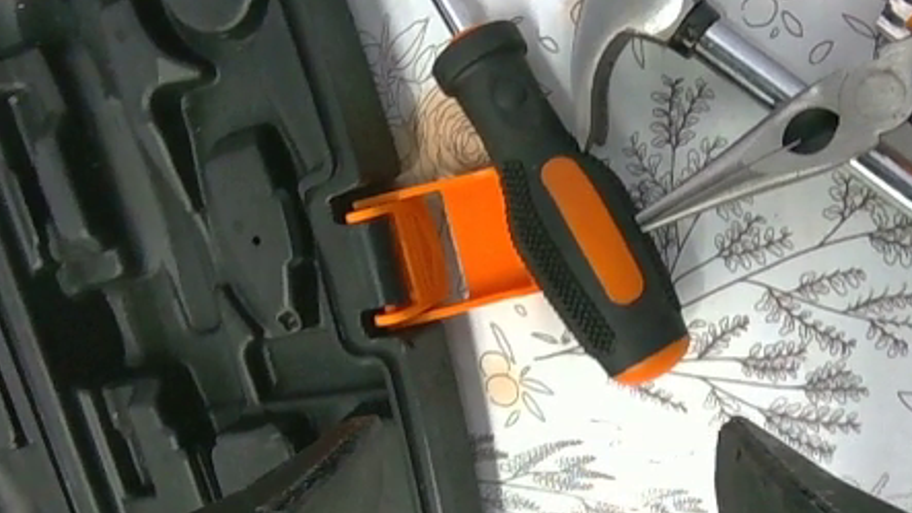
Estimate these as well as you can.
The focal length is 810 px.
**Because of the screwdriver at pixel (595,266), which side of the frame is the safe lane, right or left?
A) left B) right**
A

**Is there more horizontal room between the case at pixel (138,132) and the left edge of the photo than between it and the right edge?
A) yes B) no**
B

